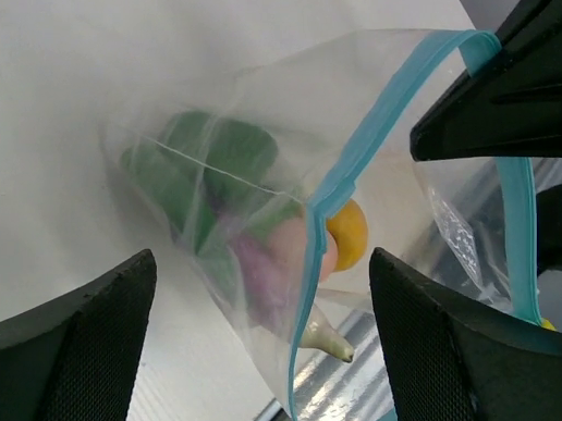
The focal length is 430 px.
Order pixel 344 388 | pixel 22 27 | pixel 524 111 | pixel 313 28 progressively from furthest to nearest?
pixel 313 28 → pixel 344 388 → pixel 22 27 → pixel 524 111

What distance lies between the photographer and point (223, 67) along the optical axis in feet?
1.352

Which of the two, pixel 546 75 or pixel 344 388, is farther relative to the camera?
pixel 344 388

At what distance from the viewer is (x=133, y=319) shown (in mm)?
122

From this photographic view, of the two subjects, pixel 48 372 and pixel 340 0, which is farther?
pixel 340 0

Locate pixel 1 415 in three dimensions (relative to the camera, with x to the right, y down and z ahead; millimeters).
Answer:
(-42, 30, 61)

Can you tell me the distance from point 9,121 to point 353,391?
1.270 ft

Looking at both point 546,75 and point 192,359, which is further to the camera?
point 192,359

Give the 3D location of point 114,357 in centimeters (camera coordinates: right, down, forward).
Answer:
(-4.3, 3.8, 10.7)

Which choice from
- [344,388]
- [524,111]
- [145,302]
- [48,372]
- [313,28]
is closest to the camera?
[48,372]

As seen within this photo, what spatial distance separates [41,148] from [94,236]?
0.256 ft

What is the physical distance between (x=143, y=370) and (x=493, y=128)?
29.3 centimetres

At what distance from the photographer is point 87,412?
0.297ft

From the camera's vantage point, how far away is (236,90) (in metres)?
0.408

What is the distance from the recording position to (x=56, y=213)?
312mm

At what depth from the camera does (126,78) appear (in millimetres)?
359

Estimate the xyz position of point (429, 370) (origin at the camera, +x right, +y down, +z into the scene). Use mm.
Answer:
(33, 36, 96)

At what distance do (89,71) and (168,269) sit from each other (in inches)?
6.98

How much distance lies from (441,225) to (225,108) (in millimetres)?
301

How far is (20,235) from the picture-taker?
0.298m

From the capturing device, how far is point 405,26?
0.567m

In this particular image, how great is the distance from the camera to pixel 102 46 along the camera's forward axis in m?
0.353
